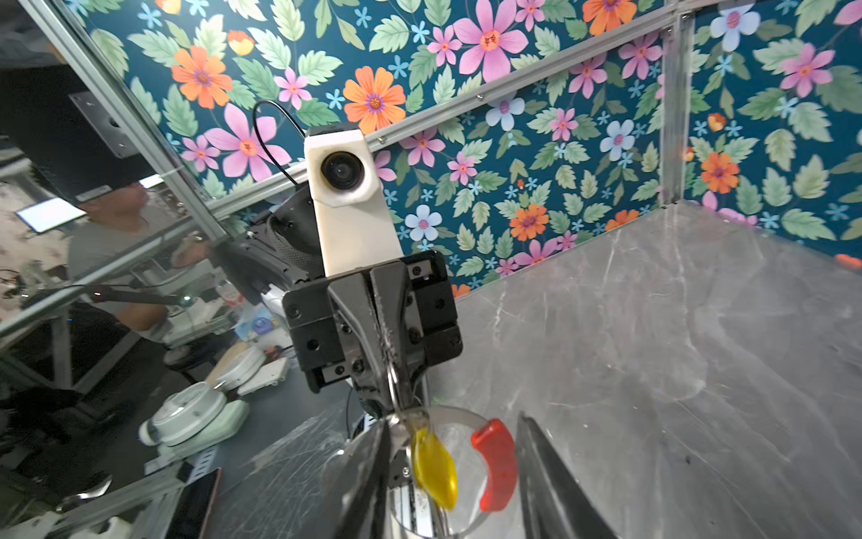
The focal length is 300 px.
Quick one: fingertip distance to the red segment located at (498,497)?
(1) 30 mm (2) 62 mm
2
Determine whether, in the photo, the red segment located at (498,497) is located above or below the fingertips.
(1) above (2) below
2
